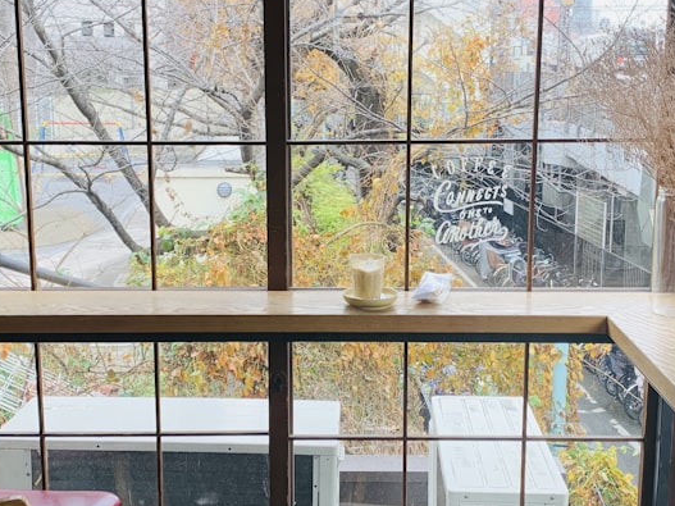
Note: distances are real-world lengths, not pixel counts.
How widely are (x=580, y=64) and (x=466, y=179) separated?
40 cm

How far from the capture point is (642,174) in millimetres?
2355

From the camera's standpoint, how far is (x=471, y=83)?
2350 millimetres

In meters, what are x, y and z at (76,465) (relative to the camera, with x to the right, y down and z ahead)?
(-0.72, 0.58, 2.60)

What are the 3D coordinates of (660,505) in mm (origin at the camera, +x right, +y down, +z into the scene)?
(810, 633, 2375)

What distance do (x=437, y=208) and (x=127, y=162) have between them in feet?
2.64

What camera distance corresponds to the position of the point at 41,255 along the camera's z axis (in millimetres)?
2483

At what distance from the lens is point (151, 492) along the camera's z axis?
2.60 meters

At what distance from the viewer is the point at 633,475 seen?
100 inches

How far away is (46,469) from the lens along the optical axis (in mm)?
2598

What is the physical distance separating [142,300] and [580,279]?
1.12 metres

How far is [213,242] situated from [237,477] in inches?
25.5

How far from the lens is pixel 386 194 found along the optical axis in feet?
7.91

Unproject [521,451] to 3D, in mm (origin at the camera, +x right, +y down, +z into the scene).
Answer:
(494, 531, 2535)

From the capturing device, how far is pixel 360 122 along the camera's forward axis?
7.80 feet

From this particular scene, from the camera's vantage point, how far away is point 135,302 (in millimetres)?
2320

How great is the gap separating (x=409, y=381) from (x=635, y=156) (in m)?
0.82

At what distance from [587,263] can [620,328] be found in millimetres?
384
